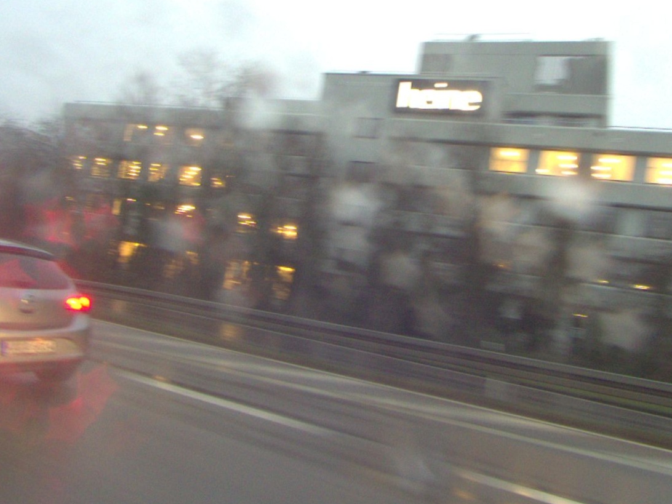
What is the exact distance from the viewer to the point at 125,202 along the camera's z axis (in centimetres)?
4073

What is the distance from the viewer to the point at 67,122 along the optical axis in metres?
46.9

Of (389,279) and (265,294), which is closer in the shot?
(389,279)

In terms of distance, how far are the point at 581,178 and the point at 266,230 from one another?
23533 mm

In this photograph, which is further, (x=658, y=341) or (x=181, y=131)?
(x=181, y=131)

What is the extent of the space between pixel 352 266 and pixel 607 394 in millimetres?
23154

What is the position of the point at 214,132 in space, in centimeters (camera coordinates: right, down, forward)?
(-780, -734, 3972)

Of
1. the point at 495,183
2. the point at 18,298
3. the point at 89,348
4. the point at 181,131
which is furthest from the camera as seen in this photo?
the point at 181,131

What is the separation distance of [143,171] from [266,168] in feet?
27.8

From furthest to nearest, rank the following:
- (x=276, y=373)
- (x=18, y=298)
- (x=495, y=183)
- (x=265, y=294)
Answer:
(x=495, y=183), (x=265, y=294), (x=276, y=373), (x=18, y=298)

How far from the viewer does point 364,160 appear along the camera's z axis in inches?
1966

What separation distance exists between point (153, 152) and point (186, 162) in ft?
7.14

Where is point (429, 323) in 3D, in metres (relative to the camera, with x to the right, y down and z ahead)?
(4.66, 3.46, 30.10)

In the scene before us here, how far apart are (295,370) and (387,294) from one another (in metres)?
20.9

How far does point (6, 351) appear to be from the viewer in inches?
192

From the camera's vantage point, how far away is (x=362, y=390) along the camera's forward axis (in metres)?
8.82

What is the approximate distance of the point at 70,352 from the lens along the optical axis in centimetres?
529

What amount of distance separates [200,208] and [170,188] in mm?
2393

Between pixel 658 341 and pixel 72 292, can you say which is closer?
pixel 72 292

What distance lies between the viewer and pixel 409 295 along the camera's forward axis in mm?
30071

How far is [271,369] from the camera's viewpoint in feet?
31.8

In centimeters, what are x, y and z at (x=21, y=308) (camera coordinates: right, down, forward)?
(-258, 45, 507)

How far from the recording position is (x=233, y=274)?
111 ft
